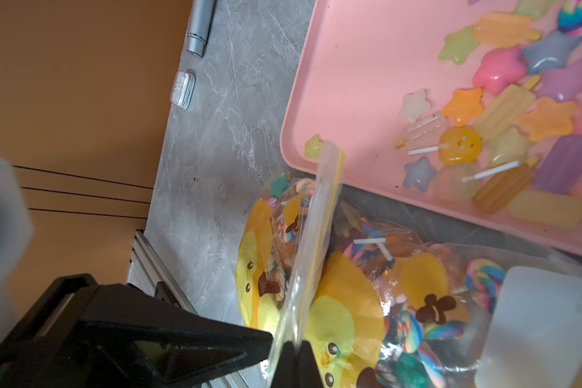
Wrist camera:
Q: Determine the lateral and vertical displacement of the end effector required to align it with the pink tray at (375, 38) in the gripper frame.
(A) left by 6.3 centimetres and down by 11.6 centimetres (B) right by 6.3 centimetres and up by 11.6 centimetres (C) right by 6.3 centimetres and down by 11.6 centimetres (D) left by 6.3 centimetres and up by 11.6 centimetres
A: B
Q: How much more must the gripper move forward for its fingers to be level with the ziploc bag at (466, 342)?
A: 1.7 centimetres
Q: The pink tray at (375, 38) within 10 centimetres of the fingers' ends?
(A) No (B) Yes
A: A
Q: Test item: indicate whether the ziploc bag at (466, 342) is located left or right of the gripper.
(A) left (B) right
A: B
